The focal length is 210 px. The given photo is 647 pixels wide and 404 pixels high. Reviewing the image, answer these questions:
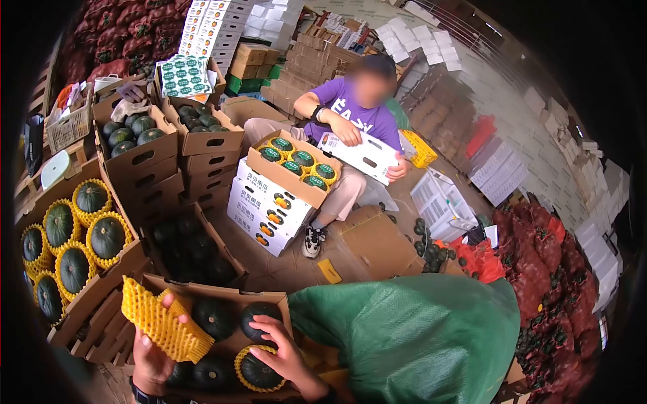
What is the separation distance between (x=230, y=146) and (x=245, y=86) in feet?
4.187

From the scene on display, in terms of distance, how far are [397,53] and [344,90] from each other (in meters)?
3.190

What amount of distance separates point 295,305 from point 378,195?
3.921 ft

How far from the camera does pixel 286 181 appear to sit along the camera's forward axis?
739 millimetres

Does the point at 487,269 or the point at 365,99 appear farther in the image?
the point at 487,269

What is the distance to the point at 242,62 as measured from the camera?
133.0 cm

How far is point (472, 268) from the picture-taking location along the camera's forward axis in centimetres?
155.0

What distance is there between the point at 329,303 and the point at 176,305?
400 mm

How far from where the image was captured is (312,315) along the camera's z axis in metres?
0.530

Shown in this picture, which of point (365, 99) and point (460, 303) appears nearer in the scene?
point (460, 303)

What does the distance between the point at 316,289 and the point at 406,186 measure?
169.9 centimetres

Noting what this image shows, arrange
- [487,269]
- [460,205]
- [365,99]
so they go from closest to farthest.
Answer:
1. [365,99]
2. [487,269]
3. [460,205]

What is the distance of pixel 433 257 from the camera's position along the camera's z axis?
4.609 ft

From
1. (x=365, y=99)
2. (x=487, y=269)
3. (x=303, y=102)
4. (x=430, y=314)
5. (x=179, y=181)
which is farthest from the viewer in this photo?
(x=487, y=269)

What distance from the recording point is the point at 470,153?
3.648 metres

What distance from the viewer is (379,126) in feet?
3.151

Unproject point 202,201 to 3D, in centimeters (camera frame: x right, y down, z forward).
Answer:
(-60.9, 1.4, 85.4)

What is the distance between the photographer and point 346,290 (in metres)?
0.492

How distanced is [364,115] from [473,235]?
1.630 meters

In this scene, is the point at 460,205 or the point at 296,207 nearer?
the point at 296,207

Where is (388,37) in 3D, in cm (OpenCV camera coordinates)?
(108.3, -299.5, 286.9)

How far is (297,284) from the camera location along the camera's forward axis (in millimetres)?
878

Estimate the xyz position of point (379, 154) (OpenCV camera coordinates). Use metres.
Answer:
(0.194, -0.175, 0.790)
